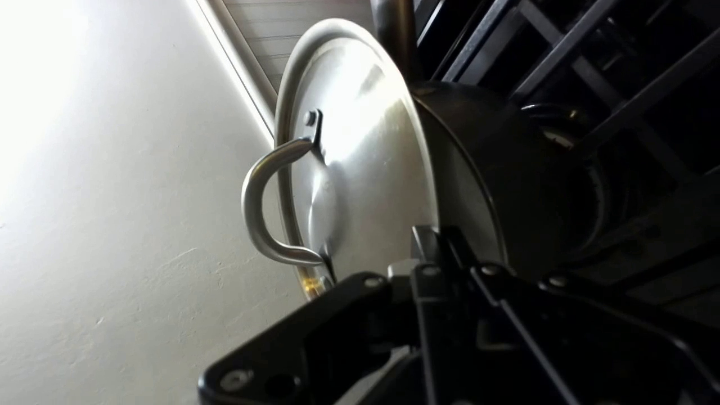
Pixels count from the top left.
1. What's the camera's distance to the round steel lid seen at (365, 169)?
a) 605 millimetres b) 129 millimetres c) 362 millimetres d) 216 millimetres
d
2. please estimate depth for the dark pan seen at (472, 180)
a) 187 millimetres b) 87 millimetres
a
3. How far from the round steel lid seen at (365, 169) is the dark pan seen at (472, 180)?
a) 57 millimetres b) 119 millimetres
a
4. What is the true 3D distance from the spot at pixel (213, 358) to the spot at pixel (211, 210)?
a) 181 millimetres b) 39 millimetres c) 18 millimetres d) 84 millimetres
a
5. Find which of the spot at pixel (120, 194) and the spot at pixel (512, 230) lies farther from the camera.
a) the spot at pixel (512, 230) b) the spot at pixel (120, 194)
b
6. i need the depth for the spot at pixel (213, 358)
a) 951 millimetres b) 646 millimetres c) 439 millimetres d) 298 millimetres
c
